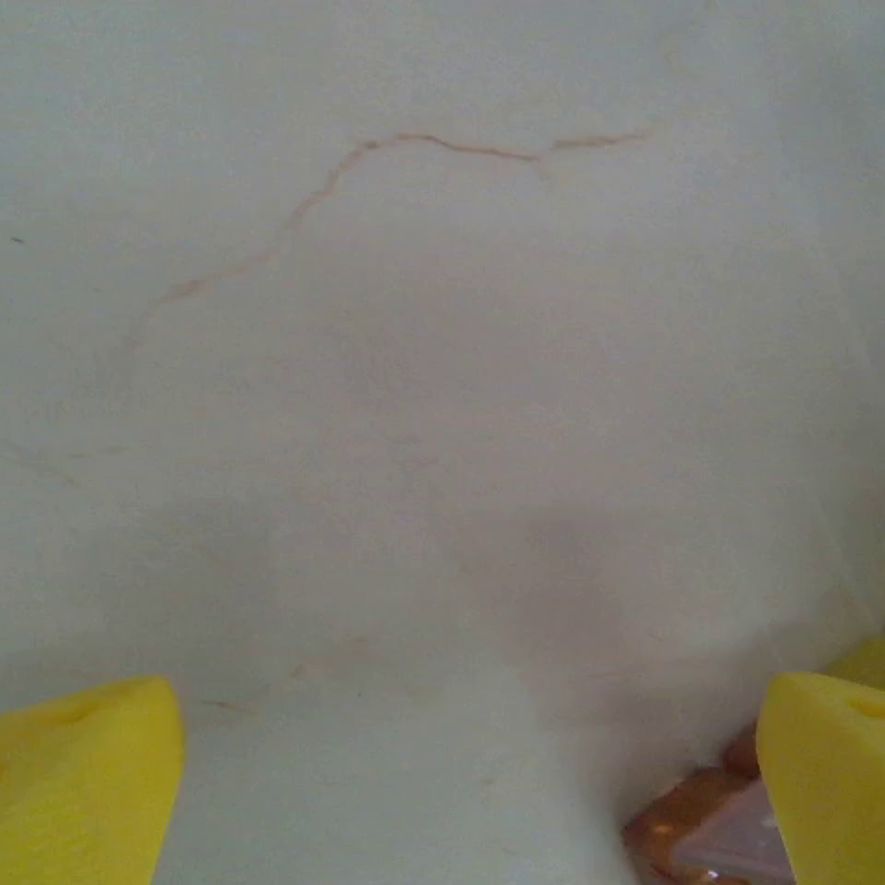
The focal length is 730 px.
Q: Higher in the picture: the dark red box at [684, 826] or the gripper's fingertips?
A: the gripper's fingertips
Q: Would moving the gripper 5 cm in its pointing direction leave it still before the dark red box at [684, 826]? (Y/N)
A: N
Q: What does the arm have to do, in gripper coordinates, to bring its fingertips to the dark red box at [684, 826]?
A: right by 4.2 cm, down by 5.5 cm and forward by 2.4 cm
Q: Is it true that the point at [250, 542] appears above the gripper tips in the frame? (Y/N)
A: Y
